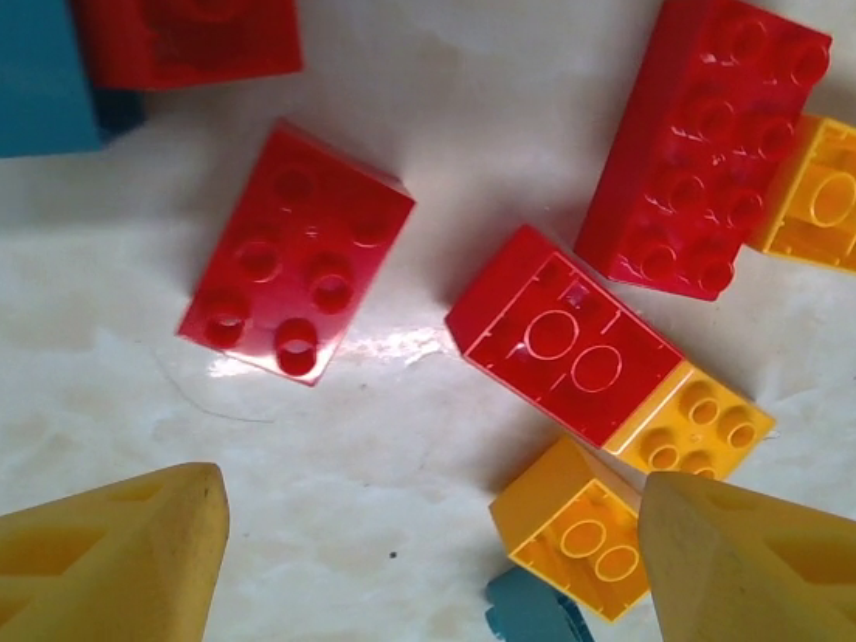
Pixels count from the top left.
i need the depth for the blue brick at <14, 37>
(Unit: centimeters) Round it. 9
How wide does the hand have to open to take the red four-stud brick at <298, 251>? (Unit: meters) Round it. 0.03
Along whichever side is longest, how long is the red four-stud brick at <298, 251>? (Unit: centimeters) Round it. 5
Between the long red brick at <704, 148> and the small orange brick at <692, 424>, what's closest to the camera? long red brick
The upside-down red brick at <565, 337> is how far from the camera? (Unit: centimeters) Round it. 14
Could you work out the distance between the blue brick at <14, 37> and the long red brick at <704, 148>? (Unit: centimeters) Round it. 13
